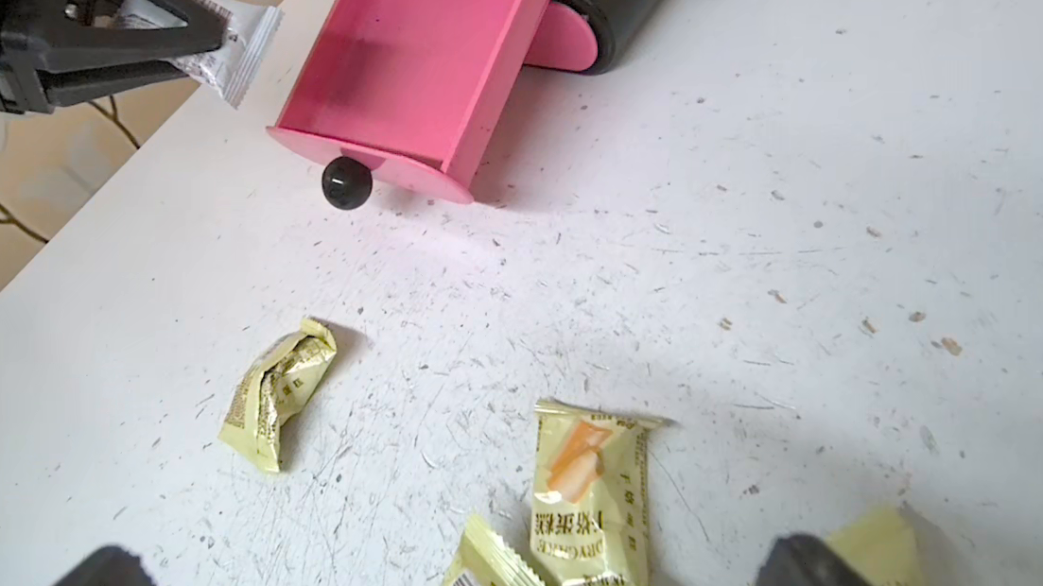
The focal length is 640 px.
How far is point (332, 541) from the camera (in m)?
0.295
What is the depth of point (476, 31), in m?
0.380
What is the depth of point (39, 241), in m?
0.693
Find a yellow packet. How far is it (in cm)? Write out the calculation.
Location: (588, 543)
Edge pixels: (532, 502), (646, 506)
Apparent size = sqrt((646 - 532)^2 + (506 - 502)^2) = 114 px
True size: about 4.3 cm
Distance = focal length * true size / apparent size = 640 * 4.3 / 114 = 24.1 cm
